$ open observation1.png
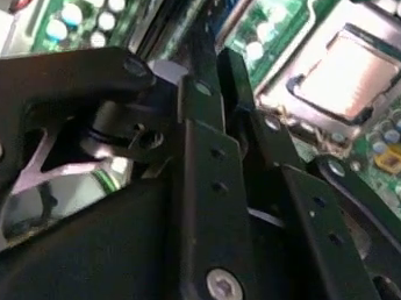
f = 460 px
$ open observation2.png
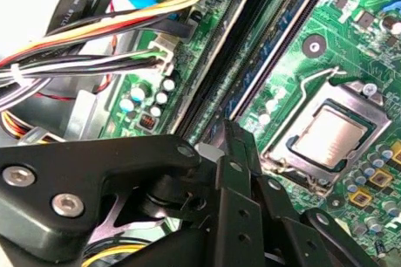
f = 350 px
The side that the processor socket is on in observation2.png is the right.
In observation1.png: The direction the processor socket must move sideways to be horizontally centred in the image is left.
